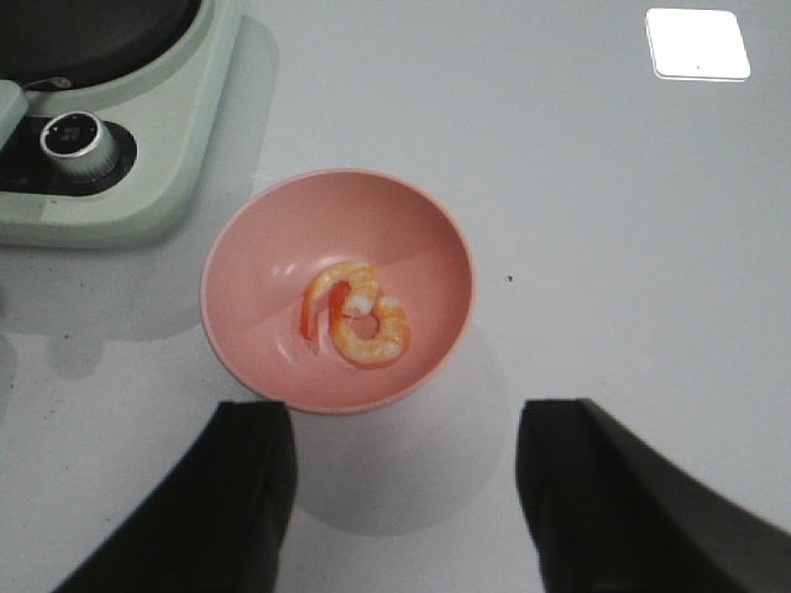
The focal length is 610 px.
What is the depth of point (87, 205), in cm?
32.0
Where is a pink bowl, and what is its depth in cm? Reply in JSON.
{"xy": [319, 219], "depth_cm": 34.2}
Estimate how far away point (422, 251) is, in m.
0.34
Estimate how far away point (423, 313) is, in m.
0.33
